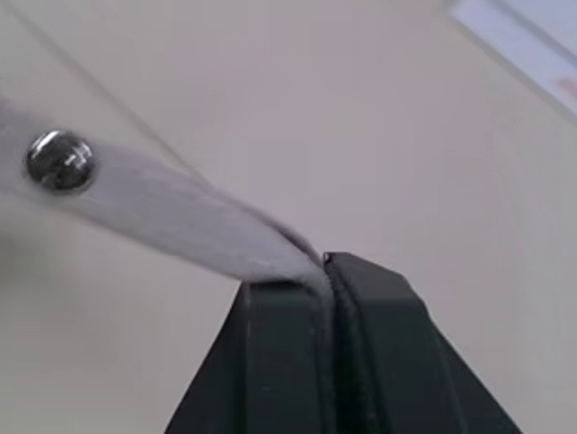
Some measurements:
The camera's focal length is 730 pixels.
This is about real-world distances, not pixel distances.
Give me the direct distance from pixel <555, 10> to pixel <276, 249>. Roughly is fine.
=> Approximately 36 cm
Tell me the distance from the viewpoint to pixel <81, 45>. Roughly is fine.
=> Approximately 27 cm
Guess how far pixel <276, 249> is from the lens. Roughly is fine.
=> Approximately 8 cm
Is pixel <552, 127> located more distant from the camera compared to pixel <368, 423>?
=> Yes
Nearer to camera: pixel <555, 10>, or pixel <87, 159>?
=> Pixel <87, 159>
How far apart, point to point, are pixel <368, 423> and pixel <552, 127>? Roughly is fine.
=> Approximately 37 cm
